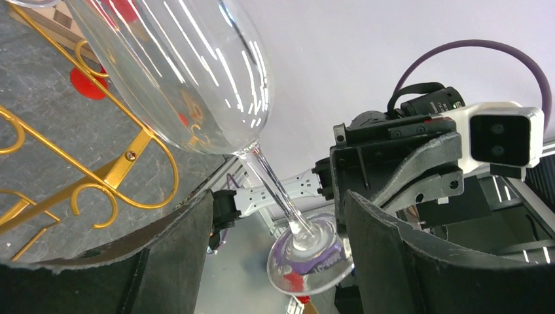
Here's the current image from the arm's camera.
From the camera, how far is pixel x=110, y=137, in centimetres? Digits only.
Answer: 60
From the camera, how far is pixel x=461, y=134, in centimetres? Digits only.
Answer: 24
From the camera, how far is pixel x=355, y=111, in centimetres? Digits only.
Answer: 81
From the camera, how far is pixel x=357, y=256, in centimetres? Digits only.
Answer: 12
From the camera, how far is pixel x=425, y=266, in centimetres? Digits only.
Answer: 7
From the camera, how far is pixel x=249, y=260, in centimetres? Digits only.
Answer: 85
